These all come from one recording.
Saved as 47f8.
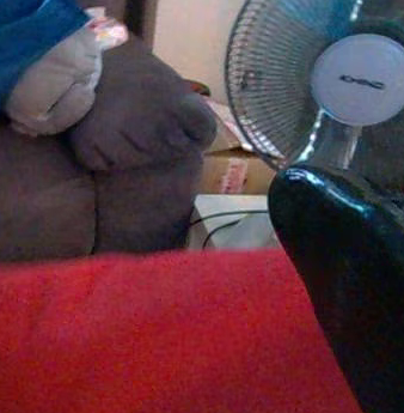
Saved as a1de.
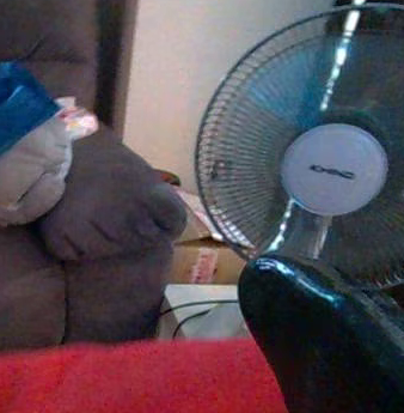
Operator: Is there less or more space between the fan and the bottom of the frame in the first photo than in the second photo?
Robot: More
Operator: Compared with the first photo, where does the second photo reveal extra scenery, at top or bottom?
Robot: Top
